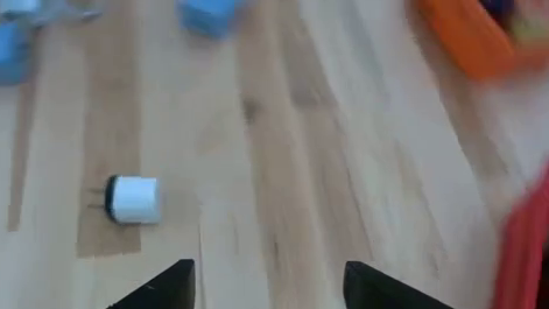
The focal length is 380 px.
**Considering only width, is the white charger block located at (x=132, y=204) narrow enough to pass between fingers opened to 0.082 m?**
Yes

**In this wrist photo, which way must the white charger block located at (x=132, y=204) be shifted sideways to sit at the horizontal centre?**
Right

